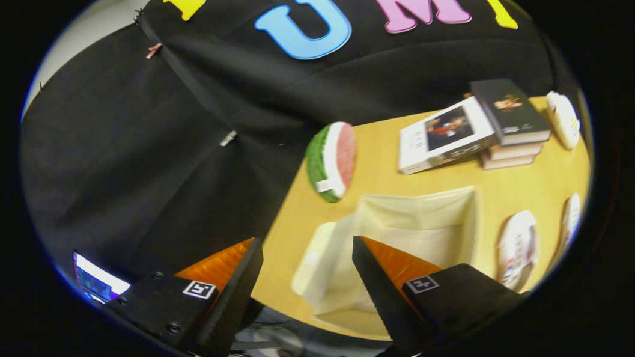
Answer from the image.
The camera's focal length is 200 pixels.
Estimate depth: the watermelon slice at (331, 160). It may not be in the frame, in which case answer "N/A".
The watermelon slice at (331, 160) sits about 543 mm away.
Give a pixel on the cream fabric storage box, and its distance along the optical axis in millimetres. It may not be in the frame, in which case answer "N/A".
(417, 225), 328 mm
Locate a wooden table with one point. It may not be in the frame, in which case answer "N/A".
(381, 177)
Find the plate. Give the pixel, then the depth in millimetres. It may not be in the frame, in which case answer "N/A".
N/A
